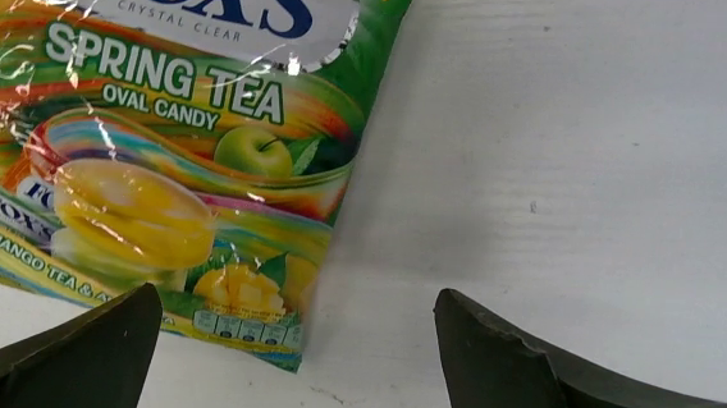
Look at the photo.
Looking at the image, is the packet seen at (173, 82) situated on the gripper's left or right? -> left
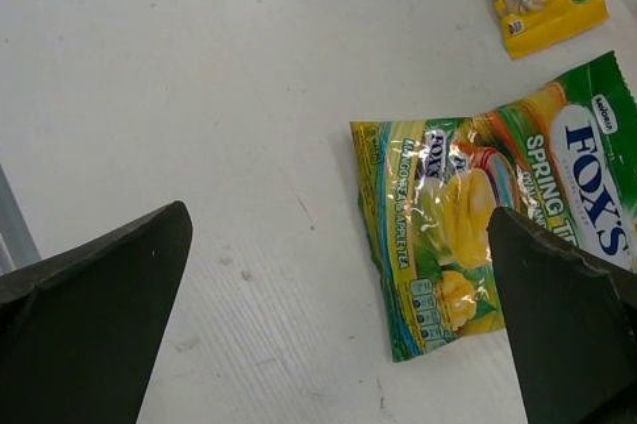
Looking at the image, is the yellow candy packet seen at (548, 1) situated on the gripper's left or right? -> right
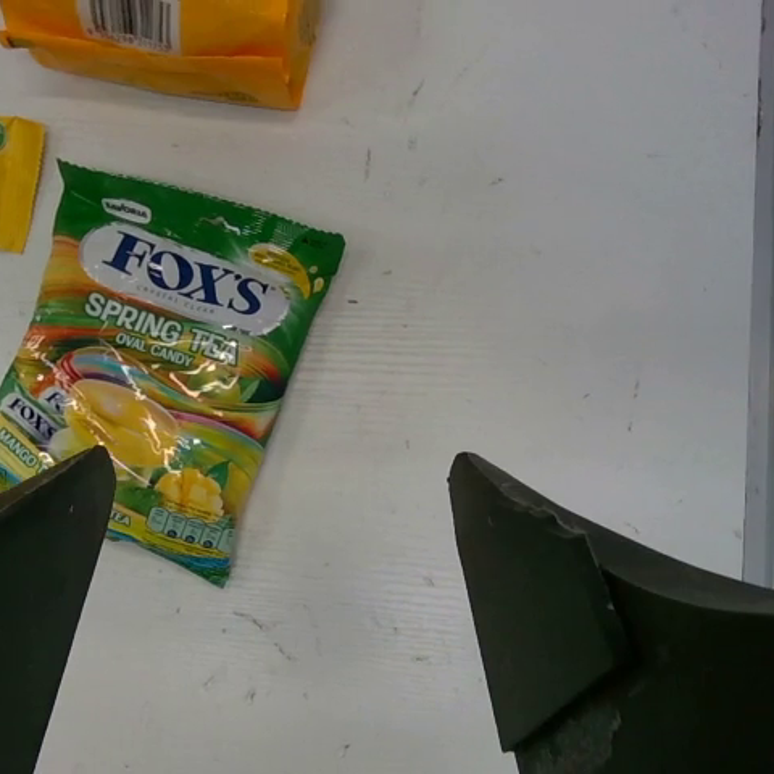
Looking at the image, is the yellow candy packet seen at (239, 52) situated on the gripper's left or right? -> left
